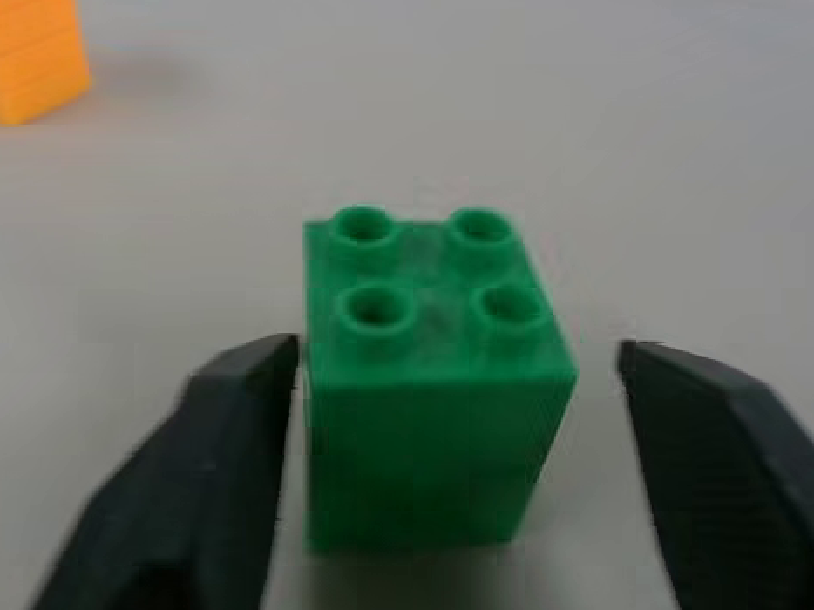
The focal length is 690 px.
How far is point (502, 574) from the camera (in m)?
0.105
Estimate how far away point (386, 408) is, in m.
0.084
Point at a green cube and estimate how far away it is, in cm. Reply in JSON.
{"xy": [436, 377], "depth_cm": 8.2}
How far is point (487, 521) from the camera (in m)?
0.103
